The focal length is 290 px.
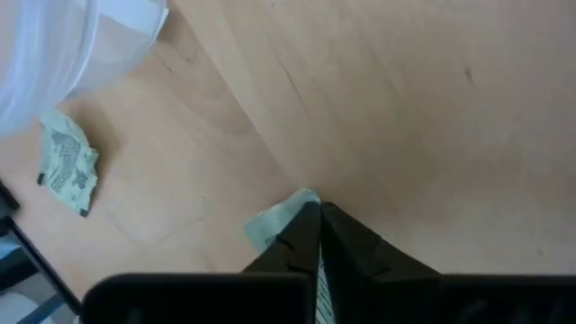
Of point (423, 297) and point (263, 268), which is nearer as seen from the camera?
point (423, 297)

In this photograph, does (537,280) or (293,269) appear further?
(293,269)

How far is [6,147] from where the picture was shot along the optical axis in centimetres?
17.1

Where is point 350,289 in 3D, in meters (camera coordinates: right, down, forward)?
(0.015, 0.030, 0.069)

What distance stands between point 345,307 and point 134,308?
5.5 cm

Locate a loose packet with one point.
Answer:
(66, 162)

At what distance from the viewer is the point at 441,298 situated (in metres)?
0.035

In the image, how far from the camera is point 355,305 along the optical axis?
0.215ft

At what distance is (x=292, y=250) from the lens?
0.067 meters

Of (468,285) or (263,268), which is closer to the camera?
(468,285)

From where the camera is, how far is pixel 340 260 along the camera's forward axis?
7.7cm

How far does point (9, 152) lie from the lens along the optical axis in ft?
0.565

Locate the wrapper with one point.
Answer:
[269, 224]

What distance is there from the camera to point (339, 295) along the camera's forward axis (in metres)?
0.079

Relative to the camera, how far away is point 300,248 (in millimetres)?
68

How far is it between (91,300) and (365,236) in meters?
0.060

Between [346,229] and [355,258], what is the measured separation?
1.5 cm

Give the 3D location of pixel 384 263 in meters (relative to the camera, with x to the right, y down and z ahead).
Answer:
(0.020, 0.021, 0.062)

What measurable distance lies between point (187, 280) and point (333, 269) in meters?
0.059
